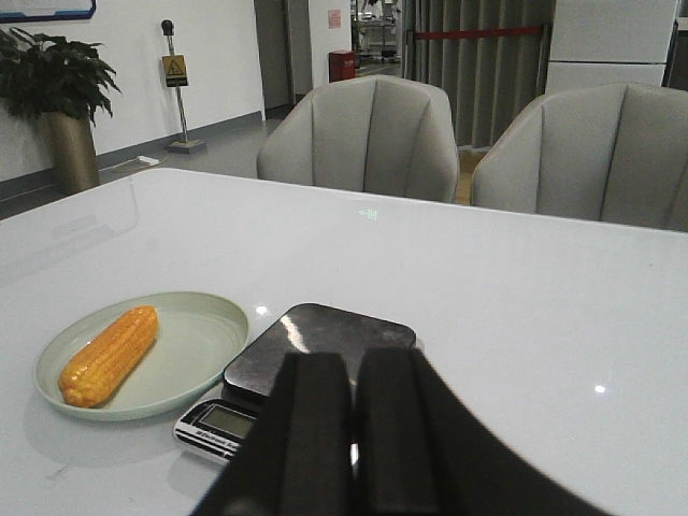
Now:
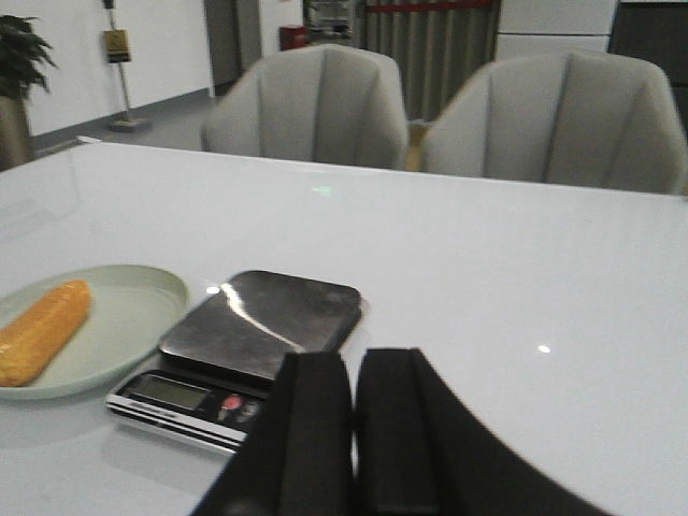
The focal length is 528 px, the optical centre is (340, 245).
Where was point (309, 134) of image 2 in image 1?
[360, 165]
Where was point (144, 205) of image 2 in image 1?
[204, 233]
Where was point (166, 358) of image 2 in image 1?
[229, 388]
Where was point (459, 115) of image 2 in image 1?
[511, 148]
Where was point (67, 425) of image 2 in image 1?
[136, 447]
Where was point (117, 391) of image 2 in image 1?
[184, 418]
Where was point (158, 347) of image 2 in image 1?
[222, 377]
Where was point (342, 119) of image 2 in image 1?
[392, 150]
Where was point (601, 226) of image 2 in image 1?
[659, 269]
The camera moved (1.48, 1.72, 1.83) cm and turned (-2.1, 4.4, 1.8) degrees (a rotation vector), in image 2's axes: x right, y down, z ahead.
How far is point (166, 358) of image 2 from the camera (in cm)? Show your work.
In image 1: (229, 388)
Lens distortion: small
Without the rotation = (229, 388) rotated by (2.1, -4.4, -1.8) degrees = (191, 374)
Disparity in x = 191 - 166 = 25 px
Pixels from centre = 191 - 340 = -149 px
Depth = (focal length · move right - pixels from centre · move ahead) / disparity = (528 · 1.48 - (-149) · 1.83) / 25 = (781.44 - (-272.67)) / 25 = 1054.11 / 25 = 42.2 cm
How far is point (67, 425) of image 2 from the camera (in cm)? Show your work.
In image 1: (136, 447)
Lens distortion: small
Without the rotation = (136, 447) rotated by (2.1, -4.4, -1.8) degrees = (97, 438)
Disparity in x = 97 - 67 = 30 px
Pixels from centre = 97 - 340 = -243 px
Depth = (focal length · move right - pixels from centre · move ahead) / disparity = (528 · 1.48 - (-243) · 1.83) / 30 = (781.44 - (-444.69)) / 30 = 1226.13 / 30 = 40.9 cm
